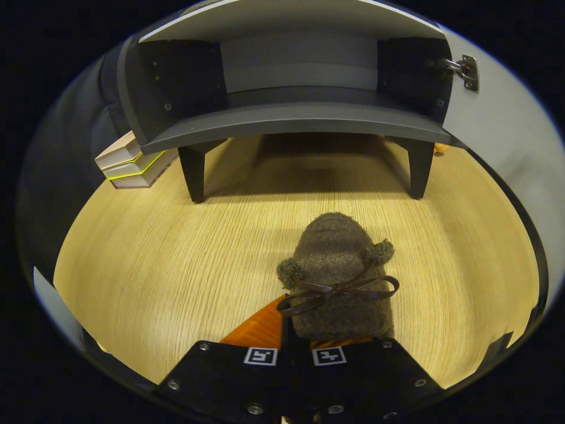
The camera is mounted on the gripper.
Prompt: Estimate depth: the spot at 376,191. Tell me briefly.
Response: 0.230m, roughly.

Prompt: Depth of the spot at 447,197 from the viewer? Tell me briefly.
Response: Approximately 0.219m.

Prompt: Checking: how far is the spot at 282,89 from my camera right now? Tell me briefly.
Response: 0.283m, roughly.

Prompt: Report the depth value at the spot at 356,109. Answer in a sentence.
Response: I'd estimate 0.161m.

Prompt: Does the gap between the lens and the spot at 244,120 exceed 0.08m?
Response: Yes

